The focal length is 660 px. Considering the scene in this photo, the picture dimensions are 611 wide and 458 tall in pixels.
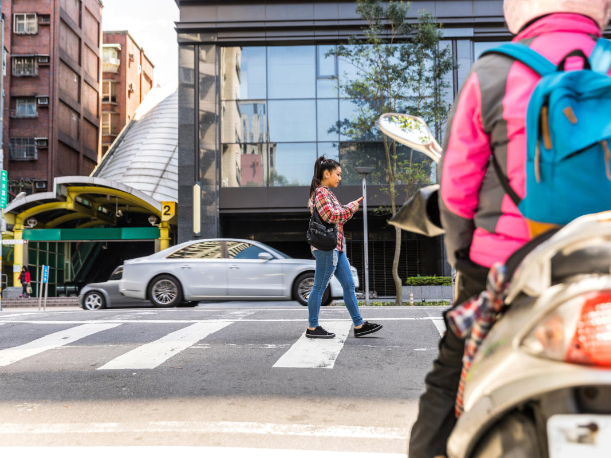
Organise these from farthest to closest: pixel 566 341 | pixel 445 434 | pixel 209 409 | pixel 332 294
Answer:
1. pixel 332 294
2. pixel 209 409
3. pixel 445 434
4. pixel 566 341

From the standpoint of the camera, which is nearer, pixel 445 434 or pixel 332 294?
pixel 445 434

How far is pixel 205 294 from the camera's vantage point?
46.8 ft

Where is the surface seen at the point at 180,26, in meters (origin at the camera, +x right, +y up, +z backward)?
(-5.05, 8.18, -26.85)

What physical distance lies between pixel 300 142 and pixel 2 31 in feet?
86.4

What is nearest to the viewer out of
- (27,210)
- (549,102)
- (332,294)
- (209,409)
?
(549,102)

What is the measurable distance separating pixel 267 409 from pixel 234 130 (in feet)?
77.5

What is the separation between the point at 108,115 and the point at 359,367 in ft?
181

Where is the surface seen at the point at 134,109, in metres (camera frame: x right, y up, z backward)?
(-15.51, 10.87, -60.20)

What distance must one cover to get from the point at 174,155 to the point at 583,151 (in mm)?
39425

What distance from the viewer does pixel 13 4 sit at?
149 ft

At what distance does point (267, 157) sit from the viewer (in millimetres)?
26768

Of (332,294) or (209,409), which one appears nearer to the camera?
(209,409)

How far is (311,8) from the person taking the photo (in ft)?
88.3

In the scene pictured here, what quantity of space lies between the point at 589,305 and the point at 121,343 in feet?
20.8

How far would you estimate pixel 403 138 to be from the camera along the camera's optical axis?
2.59 metres

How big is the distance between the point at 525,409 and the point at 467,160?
2.58 ft

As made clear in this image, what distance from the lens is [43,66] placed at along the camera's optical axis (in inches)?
1756

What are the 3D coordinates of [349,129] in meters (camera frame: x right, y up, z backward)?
(1.70, 3.90, -25.87)

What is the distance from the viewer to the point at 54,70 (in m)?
44.5

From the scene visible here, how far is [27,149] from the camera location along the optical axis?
43951mm

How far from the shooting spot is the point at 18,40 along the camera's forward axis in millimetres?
45213

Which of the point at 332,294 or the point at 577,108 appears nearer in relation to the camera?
the point at 577,108
